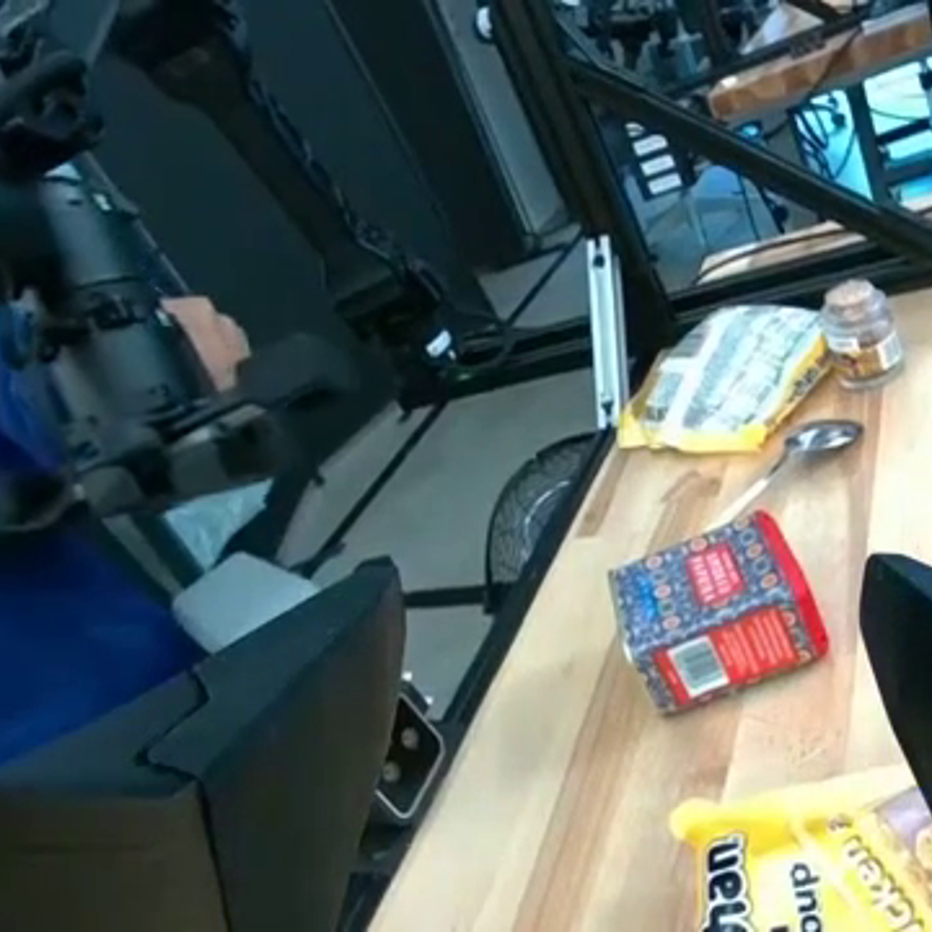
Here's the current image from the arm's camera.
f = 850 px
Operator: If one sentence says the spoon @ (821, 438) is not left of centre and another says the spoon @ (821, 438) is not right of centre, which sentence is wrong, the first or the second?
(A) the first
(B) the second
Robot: B
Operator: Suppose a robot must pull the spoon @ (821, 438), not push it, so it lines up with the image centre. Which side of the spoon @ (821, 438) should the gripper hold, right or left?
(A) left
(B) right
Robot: A
